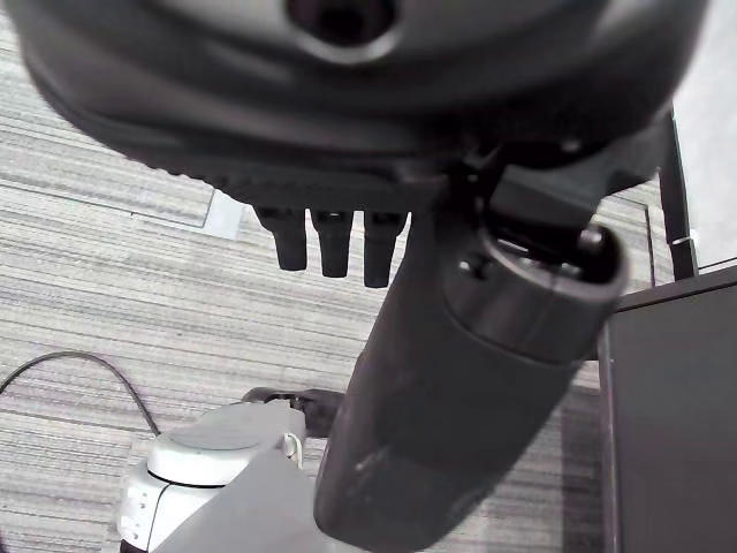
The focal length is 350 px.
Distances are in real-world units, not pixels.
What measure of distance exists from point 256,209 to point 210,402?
0.555 meters

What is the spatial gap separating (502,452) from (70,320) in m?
0.674

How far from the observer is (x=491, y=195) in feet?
0.191

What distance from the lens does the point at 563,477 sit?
67.6 cm

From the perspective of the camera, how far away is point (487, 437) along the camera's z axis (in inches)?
2.86

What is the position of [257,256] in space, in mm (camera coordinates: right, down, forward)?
(-204, -59, 624)

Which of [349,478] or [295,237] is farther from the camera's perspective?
[295,237]

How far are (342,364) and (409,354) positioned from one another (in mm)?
565

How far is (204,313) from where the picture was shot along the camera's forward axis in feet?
1.918

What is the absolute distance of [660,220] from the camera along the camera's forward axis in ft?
2.792

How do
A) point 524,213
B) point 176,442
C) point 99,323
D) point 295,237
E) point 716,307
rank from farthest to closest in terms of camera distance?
1. point 99,323
2. point 716,307
3. point 176,442
4. point 295,237
5. point 524,213

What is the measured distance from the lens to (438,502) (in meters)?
0.085

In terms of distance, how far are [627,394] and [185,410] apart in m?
0.616

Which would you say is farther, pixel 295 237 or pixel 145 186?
pixel 145 186

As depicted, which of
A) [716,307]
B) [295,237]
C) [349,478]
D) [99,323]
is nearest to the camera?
[349,478]

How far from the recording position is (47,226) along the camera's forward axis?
55.3cm

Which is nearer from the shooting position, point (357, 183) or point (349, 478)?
point (357, 183)

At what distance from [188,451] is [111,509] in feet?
1.399

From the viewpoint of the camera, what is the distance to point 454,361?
2.63 inches

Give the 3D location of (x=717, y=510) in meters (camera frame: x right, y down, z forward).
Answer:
(0.309, 0.197, 0.302)

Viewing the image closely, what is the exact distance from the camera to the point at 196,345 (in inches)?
22.52

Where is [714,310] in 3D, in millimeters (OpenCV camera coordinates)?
(335, 21, 337)

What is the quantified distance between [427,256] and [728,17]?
142.4 centimetres
